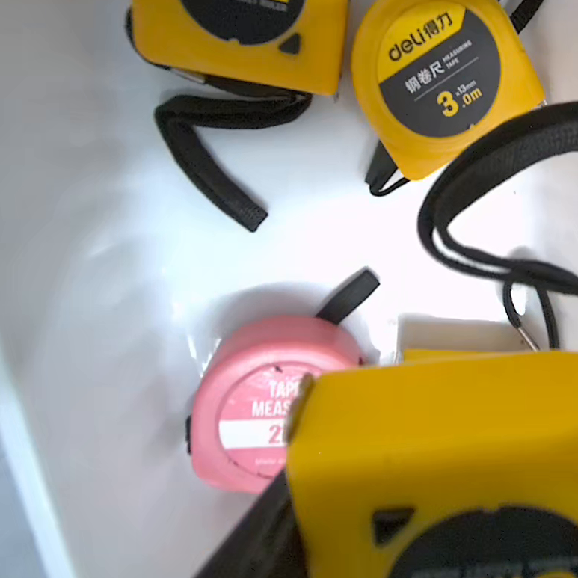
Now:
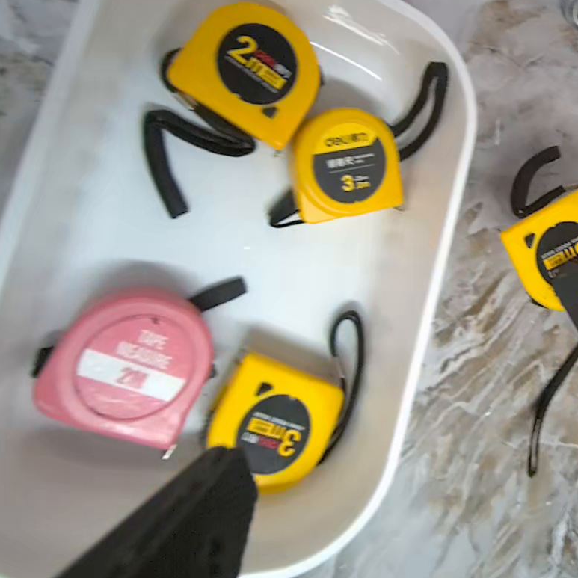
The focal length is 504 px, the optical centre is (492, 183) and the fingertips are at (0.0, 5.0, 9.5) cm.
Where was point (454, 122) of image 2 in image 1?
out of view
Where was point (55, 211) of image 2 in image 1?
[109, 279]
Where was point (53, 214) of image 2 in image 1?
[107, 284]
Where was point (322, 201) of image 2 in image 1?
[419, 145]
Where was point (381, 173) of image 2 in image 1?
[494, 64]
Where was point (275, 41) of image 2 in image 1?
out of view
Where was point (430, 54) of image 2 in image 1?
out of view
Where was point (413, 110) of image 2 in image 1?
out of view
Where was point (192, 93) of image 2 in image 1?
[180, 64]
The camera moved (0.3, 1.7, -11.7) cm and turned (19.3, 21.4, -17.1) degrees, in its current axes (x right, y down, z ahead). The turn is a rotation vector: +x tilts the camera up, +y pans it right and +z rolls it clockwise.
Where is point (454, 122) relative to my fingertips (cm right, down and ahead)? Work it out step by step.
Match in image 1: out of view, so can't triangulate
Depth ≈ 26.5 cm
Right of the camera ≈ -2.0 cm
Down from the camera ≈ -3.0 cm
Offset = (right, down, depth) - fingertips = (-2.0, -3.0, 26.5) - (0.0, 5.0, 9.5) = (-2.0, -8.0, 17.0) cm
Would closing now pinch that exact spot? no
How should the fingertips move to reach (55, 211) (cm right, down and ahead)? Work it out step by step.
Match in image 1: (109, 279)
Lens distortion: small
Without the rotation = (109, 279) rotated by (-19.3, -21.4, 17.1) degrees = (-488, 336)
Parallax in x = -488 - 55 = -543 px
Pixels from centre = -488 - 492 = -980 px
Depth = (focal length · move right - pixels from centre · move ahead) / parallax = (504 · 0.3 - (-980) · (-11.7)) / (-543) = (151.2 - 11466) / (-543) = -11314.8 / (-543) = 20.8 cm
Right of the camera ≈ -18.1 cm
Down from the camera ≈ 1.0 cm
Offset = (right, down, depth) - fingertips = (-18.1, 1.0, 20.8) - (0.0, 5.0, 9.5) = (-18.1, -4.0, 11.3) cm
Would closing now pinch that exact spot? no
